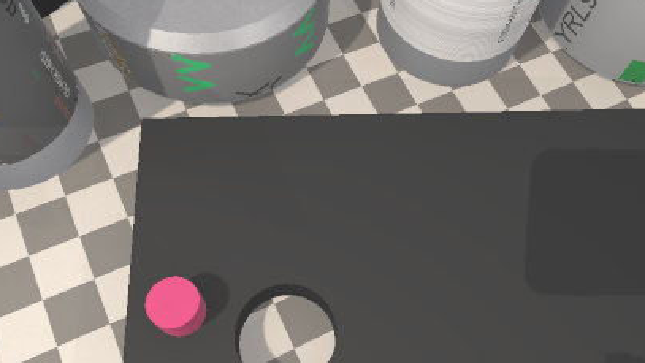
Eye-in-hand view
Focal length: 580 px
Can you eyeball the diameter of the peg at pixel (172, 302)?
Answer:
1.4 cm
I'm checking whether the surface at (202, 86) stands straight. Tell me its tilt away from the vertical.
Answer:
0°
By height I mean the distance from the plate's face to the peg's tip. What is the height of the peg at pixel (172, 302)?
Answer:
1.1 cm
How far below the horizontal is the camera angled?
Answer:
64°
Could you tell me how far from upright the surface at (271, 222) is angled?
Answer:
90°
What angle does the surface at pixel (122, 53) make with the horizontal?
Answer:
90°
